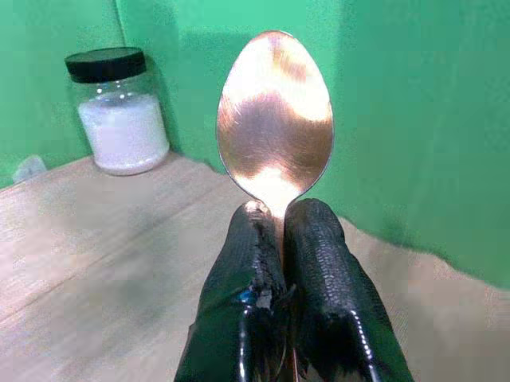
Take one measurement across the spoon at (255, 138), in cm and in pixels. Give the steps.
Actual size ≈ 4.0 cm
Edge pixels: (217, 123), (325, 167)
Size in pixels = √((325 - 217)² + (167 - 123)²) = 117 px
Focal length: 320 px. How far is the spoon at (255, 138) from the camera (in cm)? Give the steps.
Depth = focal length × actual size / size in pixels = 320 × 4.0 / 117 = 10.9 cm
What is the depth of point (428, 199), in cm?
24.4
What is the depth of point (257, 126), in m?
0.109
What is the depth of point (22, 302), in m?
0.273
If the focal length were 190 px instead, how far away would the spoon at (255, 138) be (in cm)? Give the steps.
Depth = focal length × actual size / size in pixels = 190 × 4.0 / 117 = 6.5 cm
